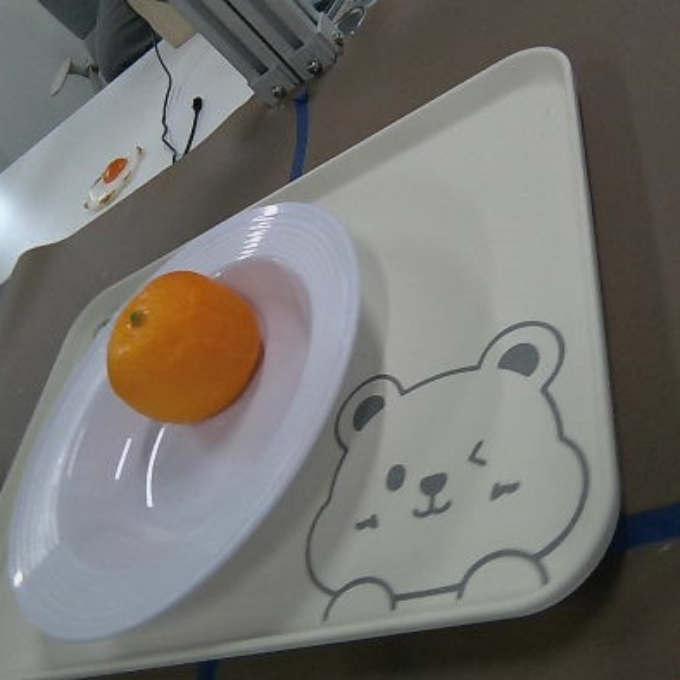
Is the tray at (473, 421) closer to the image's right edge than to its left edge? Yes
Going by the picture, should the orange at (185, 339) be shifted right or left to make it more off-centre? Left
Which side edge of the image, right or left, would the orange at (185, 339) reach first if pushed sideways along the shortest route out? Left
